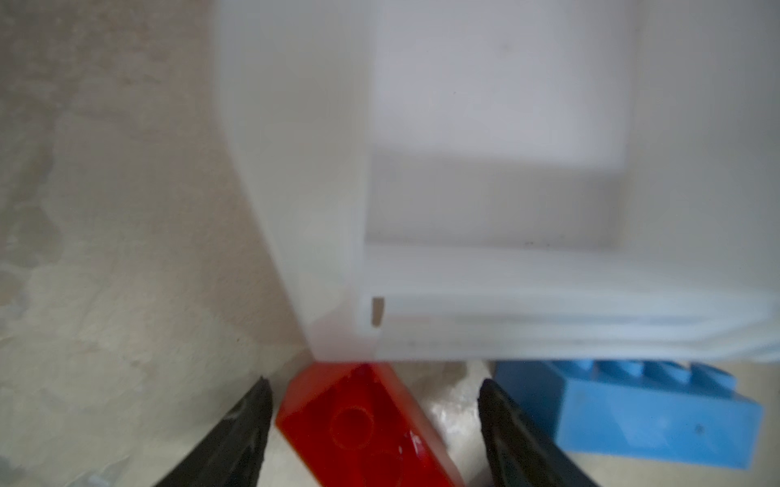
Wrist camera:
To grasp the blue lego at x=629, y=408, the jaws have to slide right.
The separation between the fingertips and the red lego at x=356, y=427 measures 1.5cm.
